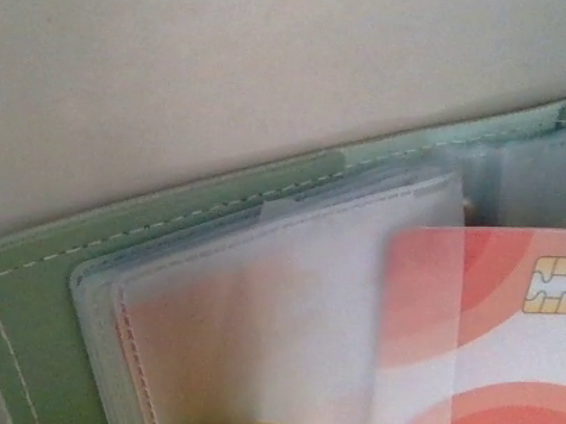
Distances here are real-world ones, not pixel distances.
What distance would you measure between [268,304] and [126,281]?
0.023 meters

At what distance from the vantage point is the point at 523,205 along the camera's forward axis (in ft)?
0.336

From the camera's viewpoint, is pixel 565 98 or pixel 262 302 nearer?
pixel 262 302

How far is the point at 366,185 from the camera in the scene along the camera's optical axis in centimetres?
8.8

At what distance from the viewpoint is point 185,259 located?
0.076 metres

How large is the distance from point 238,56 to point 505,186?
0.173ft

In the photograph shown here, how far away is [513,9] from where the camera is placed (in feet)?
0.313

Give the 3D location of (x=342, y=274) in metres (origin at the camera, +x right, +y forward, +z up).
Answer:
(0.009, 0.089, -0.010)

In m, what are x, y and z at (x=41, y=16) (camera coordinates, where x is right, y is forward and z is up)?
(-0.029, 0.064, 0.023)

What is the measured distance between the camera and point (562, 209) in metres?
0.106

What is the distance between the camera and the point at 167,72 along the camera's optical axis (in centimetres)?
7.3

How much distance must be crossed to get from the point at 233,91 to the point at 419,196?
0.034 metres

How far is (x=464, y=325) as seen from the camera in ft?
0.316

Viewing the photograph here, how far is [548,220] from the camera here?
106 mm

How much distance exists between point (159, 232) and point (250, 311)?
1.8cm

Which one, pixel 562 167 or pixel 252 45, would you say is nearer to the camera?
pixel 252 45

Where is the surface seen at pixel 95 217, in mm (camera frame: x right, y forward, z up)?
(-26, 74, -1)

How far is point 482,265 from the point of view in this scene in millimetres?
92

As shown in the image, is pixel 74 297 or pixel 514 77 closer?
pixel 74 297

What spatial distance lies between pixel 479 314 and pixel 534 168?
0.090ft
